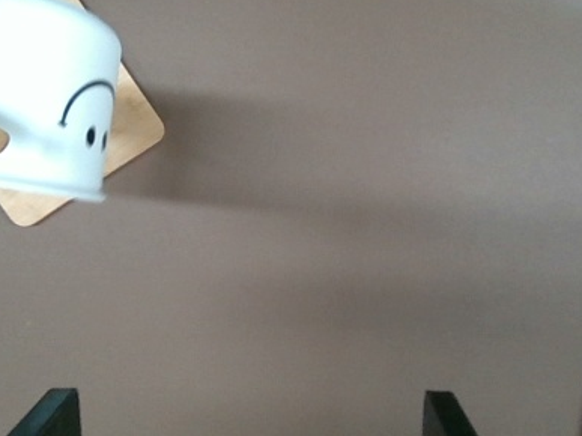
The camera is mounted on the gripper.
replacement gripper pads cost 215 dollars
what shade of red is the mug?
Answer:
it's not red, it's white
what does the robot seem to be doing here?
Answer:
probably moving or placing a mug
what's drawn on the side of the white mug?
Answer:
a simple smiley face
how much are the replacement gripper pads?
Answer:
215 dollars
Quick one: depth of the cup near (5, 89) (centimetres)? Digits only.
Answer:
25
